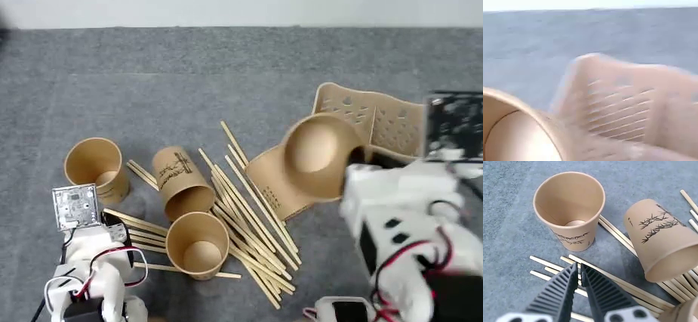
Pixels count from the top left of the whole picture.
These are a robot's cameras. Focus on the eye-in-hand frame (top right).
Quick one: depth of the point at (689, 112)? A rough figure will do. Don't use digits.
=> Thirty centimetres.
Is the point at (542, 54) or the point at (648, 99) the nearer one?
=> The point at (648, 99).
Compute the depth of the point at (683, 55) in camera coordinates. A rough figure will do. Don't use digits.
=> Forty-eight centimetres.
Compare the point at (507, 79) with the point at (583, 16): which one is closer to the camera?
=> The point at (507, 79).
i need the depth for the point at (537, 79)
A rough figure will do. Don't use digits.
=> Forty-five centimetres.
